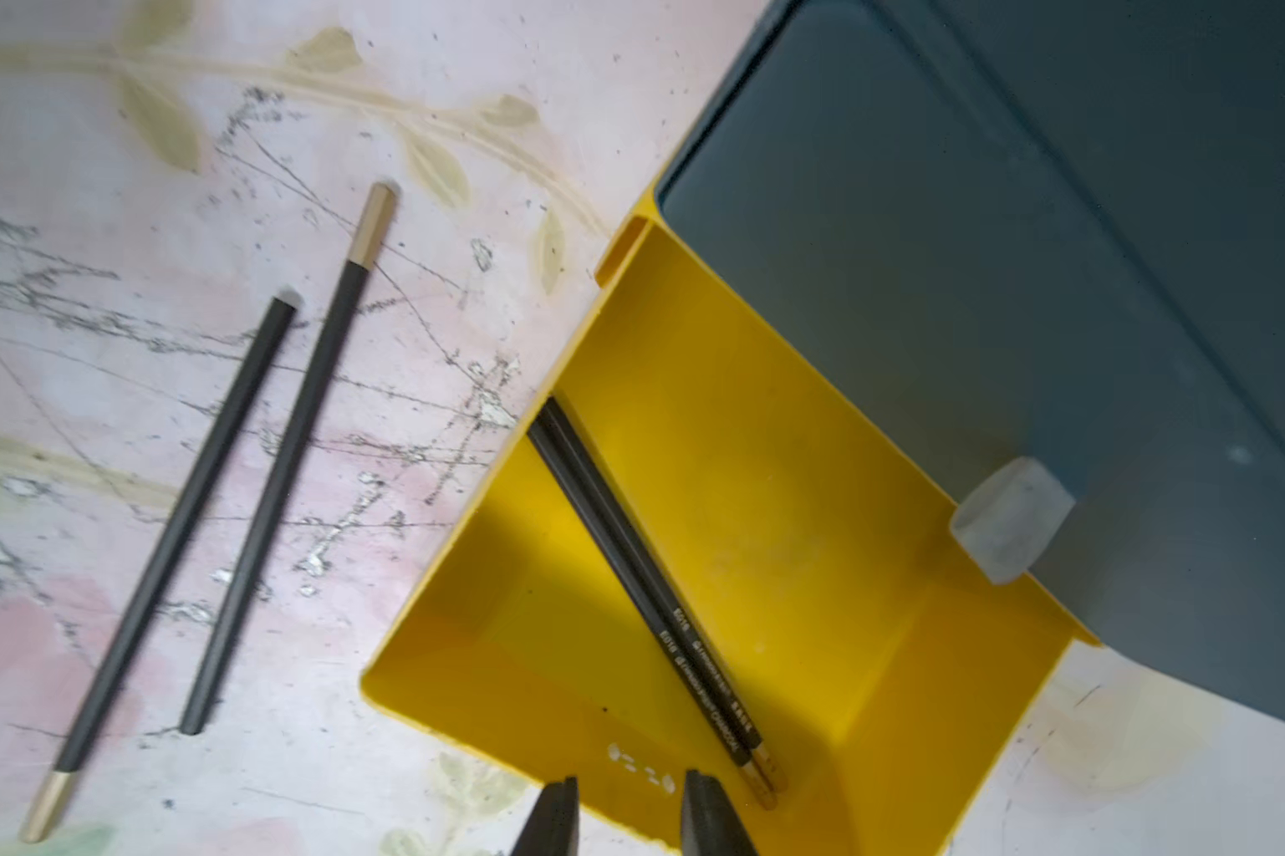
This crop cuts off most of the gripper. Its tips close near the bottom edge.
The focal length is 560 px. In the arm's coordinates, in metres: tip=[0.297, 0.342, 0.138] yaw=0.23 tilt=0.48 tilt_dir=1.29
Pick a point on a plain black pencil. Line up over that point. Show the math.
Plain black pencil: at (741, 761)
Going straight down, the gripper lands at: (549, 619)
Offset right in the picture ~ 0.076 m
Offset up in the picture ~ -0.057 m
Picture right, in the arm's axes = (cos(yaw), sin(yaw)) = (cos(0.23), sin(0.23)) = (0.974, 0.228)
Picture up, in the arm's axes = (-sin(yaw), cos(yaw)) = (-0.228, 0.974)
Move = offset right * picture right + offset up * picture up = 0.076 * (0.974, 0.228) + (-0.057) * (-0.228, 0.974) = (0.087, -0.038) m
Goal = tip + move = (0.297, 0.342) + (0.087, -0.038) = (0.384, 0.304) m
Distance to move = sqrt(0.087**2 + (-0.038)**2) = 0.095 m
Already lined up (within 0.02 m)? 0.095 >= 0.02, so no
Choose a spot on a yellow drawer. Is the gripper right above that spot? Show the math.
Yellow drawer: at (891, 663)
Going straight down, the gripper lands at: (549, 619)
Offset right in the picture ~ 0.143 m
Offset up in the picture ~ -0.023 m
Picture right, in the arm's axes = (cos(yaw), sin(yaw)) = (cos(0.23), sin(0.23)) = (0.974, 0.228)
Picture up, in the arm's axes = (-sin(yaw), cos(yaw)) = (-0.228, 0.974)
Move = offset right * picture right + offset up * picture up = 0.143 * (0.974, 0.228) + (-0.023) * (-0.228, 0.974) = (0.145, 0.010) m
Goal = tip + move = (0.297, 0.342) + (0.145, 0.010) = (0.442, 0.352) m
Distance to move = sqrt(0.145**2 + 0.010**2) = 0.145 m
Lined up (within 0.02 m)? 0.145 >= 0.02, so no
